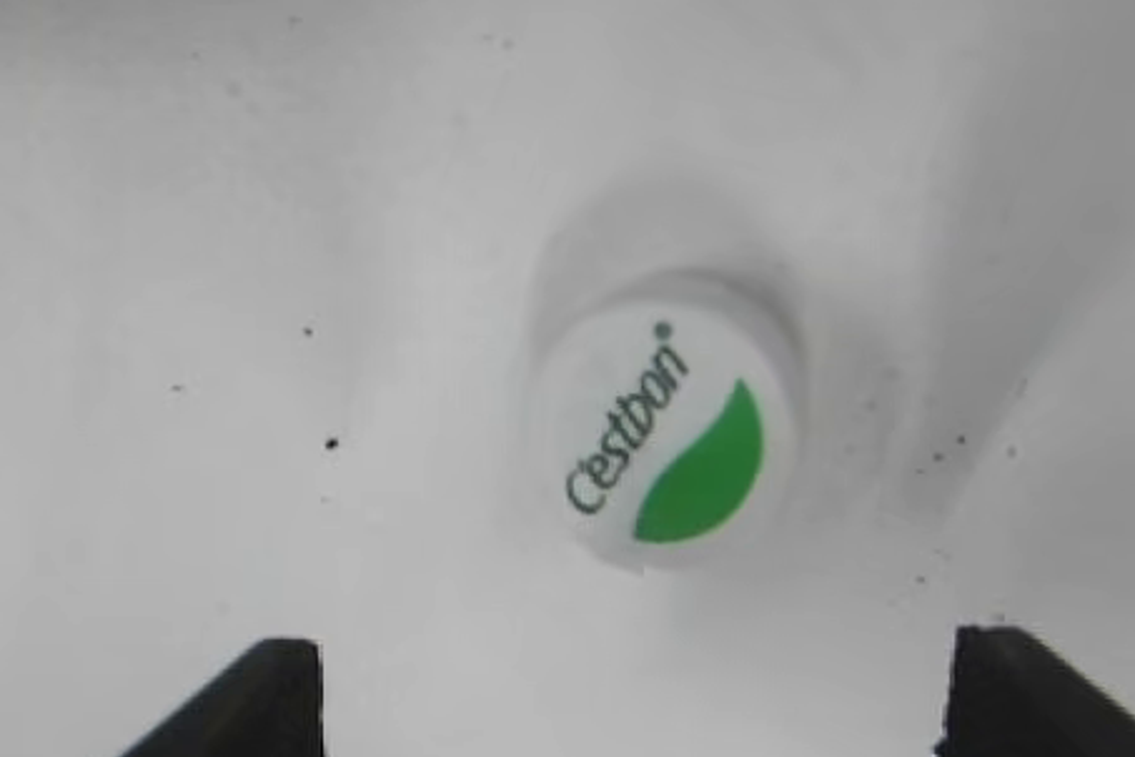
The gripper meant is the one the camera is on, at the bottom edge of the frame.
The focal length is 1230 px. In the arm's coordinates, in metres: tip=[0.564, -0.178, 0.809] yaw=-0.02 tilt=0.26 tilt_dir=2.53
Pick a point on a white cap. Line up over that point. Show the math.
White cap: pixel (667, 427)
Where the gripper would land: (684, 615)
Gap right in the image ≈ -0.001 m
Gap up in the image ≈ 0.026 m
Image right, in the arm's axes = (cos(yaw), sin(yaw)) = (cos(-0.02), sin(-0.02)) = (1.000, -0.020)
Image up, in the arm's axes = (-sin(yaw), cos(yaw)) = (0.020, 1.000)
Move = gap right × image right + gap up × image up = -0.001 × (1.000, -0.020) + 0.026 × (0.020, 1.000) = (0.000, 0.026) m
New position = tip + move = (0.564, -0.178) + (0.000, 0.026) = (0.564, -0.152) m
Distance to move = √(0.000² + 0.026²) = 0.026 m
Lined up before moving (within 0.02 m)? 0.026 ≥ 0.02, so no
